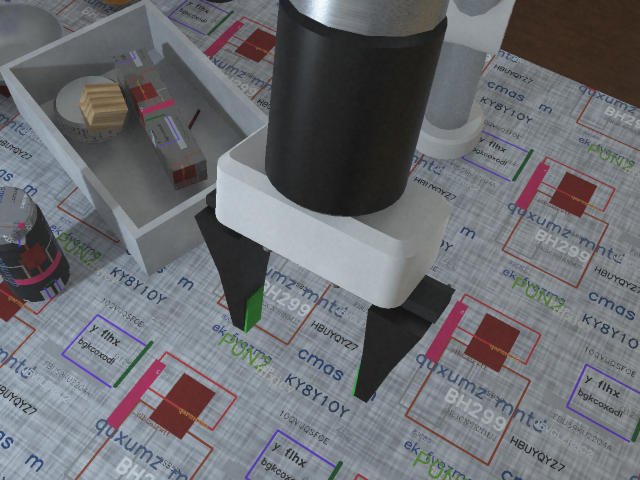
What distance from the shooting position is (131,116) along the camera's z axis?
0.897 m

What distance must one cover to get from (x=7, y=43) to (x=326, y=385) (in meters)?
0.631

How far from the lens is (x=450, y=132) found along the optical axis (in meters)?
0.854

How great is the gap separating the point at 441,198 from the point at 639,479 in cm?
52.0

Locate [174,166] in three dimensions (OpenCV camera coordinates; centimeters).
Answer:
(-16.0, -8.1, 79.6)

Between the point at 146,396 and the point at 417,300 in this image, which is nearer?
the point at 417,300

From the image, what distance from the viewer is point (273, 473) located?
2.201 ft

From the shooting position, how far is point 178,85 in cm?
92.8

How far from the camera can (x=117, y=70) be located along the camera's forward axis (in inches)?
34.48

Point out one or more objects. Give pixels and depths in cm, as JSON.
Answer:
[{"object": "box", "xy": [160, 119], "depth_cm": 82.7}]

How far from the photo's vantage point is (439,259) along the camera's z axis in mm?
801

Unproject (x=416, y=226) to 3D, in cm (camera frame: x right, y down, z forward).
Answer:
(3.7, -0.5, 27.4)

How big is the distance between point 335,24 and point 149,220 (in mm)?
626

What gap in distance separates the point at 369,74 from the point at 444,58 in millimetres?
577

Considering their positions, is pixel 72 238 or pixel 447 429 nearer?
pixel 447 429

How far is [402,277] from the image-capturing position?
27.4 cm

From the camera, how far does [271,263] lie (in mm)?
792

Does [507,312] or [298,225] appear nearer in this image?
[298,225]
